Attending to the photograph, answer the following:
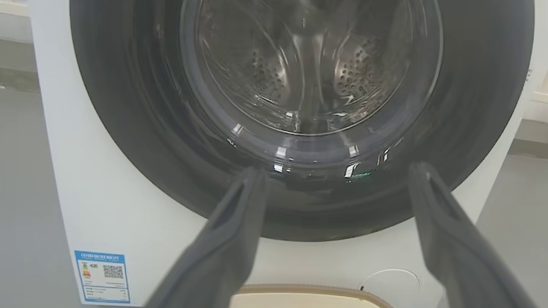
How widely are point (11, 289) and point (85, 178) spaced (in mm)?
315

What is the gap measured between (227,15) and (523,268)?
854 millimetres

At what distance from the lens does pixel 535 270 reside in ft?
2.579

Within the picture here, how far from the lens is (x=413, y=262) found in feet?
1.878

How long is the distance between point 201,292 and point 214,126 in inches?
15.95

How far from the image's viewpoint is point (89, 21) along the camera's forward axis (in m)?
0.386

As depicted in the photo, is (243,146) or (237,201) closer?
(237,201)

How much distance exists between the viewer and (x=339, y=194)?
0.474 meters

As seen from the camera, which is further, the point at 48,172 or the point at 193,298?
the point at 48,172

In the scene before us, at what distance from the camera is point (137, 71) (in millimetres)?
415

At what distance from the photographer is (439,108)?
41.6cm

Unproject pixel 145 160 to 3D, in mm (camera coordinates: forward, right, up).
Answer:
(457, -143, -7)

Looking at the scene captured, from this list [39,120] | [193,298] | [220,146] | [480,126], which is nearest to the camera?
[193,298]

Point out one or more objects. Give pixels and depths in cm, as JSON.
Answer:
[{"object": "door", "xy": [491, 36], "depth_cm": 35.4}]

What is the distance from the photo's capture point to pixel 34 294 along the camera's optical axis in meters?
0.673

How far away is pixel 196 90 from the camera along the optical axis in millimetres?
459

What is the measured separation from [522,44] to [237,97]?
33.9cm

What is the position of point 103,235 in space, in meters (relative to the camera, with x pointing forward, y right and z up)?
(0.557, -0.227, -0.111)
